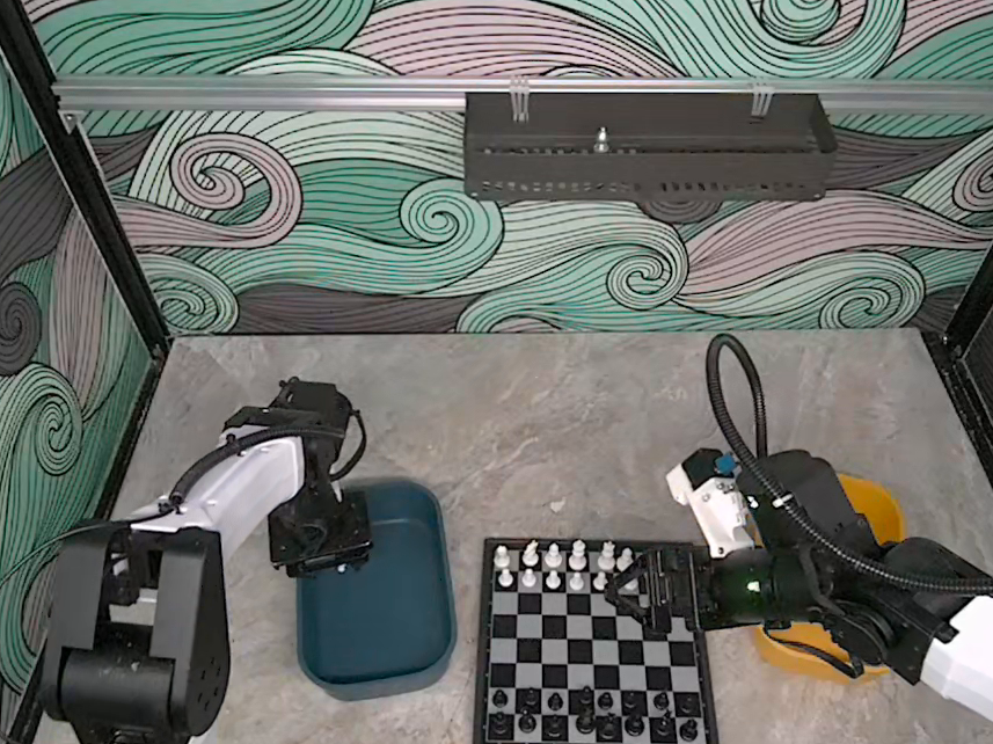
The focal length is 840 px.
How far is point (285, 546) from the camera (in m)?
0.853
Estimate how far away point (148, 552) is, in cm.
53.4
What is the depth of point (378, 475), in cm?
108.2
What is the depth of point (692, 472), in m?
0.719
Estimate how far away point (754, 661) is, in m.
0.926
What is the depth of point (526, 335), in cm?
127.0
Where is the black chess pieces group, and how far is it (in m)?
(579, 713), 0.850 m
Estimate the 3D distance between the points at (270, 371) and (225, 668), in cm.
72.1
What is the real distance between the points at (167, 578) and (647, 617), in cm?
36.2
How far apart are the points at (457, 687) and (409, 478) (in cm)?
29.1
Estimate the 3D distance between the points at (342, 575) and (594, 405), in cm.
41.5
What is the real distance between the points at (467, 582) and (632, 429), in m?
0.318
